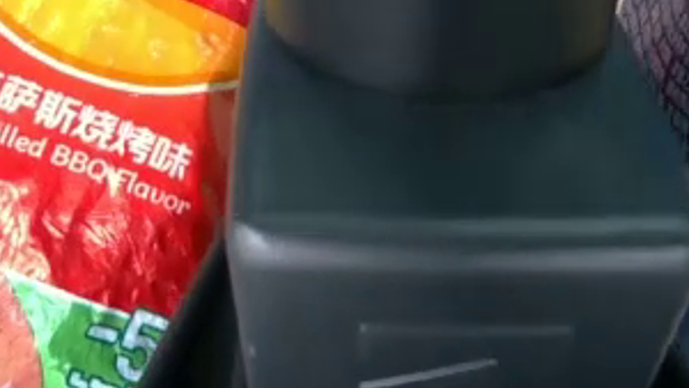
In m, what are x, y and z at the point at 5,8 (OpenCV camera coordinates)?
(-0.057, -0.031, 0.128)

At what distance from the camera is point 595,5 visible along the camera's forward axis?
0.204ft

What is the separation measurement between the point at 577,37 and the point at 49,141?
0.091 m

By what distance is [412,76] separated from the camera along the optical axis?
62mm

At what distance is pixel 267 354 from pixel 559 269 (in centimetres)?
2.4

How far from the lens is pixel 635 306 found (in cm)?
5.7

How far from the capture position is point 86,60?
0.412ft

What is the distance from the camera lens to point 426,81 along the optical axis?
62mm

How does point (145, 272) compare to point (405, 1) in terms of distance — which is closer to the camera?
point (405, 1)

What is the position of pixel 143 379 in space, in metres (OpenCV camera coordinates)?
(-0.023, 0.022, 0.085)

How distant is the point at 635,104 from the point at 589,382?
0.024 m

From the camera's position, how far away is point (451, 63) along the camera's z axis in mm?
61

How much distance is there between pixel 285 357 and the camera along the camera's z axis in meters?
0.061

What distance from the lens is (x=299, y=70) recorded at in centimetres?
6.6

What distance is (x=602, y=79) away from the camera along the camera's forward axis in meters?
0.065

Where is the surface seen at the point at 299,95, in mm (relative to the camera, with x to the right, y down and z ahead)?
(-4, -8, 63)

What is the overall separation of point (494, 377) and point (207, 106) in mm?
79

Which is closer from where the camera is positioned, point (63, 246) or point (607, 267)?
point (607, 267)

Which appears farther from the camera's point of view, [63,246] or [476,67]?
[63,246]

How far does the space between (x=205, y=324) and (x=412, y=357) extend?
0.039 meters

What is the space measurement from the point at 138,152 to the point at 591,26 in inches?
3.24
